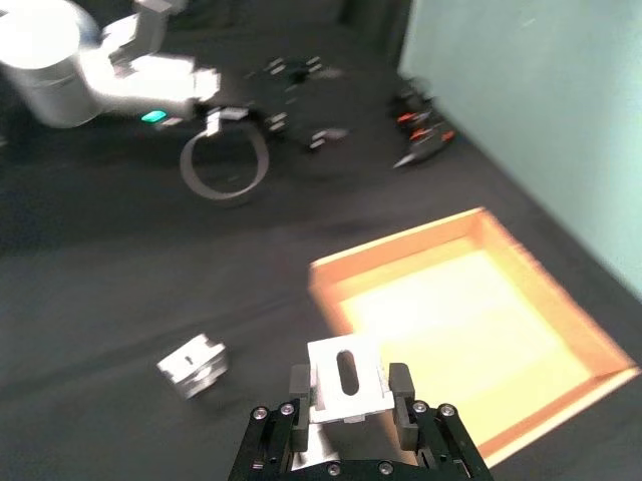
[request] depth check: the spot at pixel (79, 182) beyond the box near (331, 297)? True or false?
[reply] true
